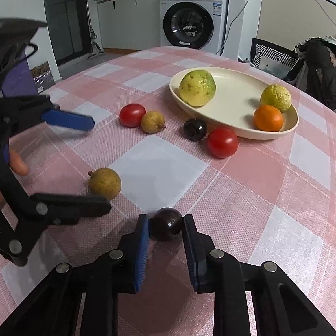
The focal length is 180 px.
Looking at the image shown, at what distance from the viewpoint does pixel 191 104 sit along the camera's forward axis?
221 mm

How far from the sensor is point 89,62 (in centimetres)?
188.9

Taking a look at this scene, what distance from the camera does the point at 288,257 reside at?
0.111m

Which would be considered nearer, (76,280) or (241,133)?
(76,280)

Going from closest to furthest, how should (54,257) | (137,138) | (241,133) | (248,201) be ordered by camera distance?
(54,257) → (248,201) → (241,133) → (137,138)

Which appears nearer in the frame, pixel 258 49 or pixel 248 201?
pixel 248 201

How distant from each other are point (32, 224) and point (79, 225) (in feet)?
0.198

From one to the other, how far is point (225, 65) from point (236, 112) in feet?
0.815

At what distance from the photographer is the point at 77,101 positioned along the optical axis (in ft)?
0.858

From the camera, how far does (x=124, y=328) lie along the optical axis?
0.081 meters

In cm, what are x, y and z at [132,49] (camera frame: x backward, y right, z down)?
(-178.8, -41.9, -145.0)

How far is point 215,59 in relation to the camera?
0.412 m

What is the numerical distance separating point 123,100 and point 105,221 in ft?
0.618

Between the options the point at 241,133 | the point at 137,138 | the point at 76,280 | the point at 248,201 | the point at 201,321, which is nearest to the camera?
the point at 76,280

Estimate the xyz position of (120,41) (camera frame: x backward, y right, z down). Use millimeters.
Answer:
(-1787, -586, -1628)

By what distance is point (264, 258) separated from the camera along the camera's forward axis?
4.46 inches

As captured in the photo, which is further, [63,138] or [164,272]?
[63,138]

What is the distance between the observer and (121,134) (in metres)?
0.201

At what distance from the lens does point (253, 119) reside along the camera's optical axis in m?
0.223

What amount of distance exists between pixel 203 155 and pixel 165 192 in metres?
0.058

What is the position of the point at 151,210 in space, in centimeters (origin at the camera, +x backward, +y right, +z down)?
(-14.1, -1.3, 3.5)

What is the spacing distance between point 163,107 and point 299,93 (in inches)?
14.47

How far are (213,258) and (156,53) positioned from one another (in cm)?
52.3
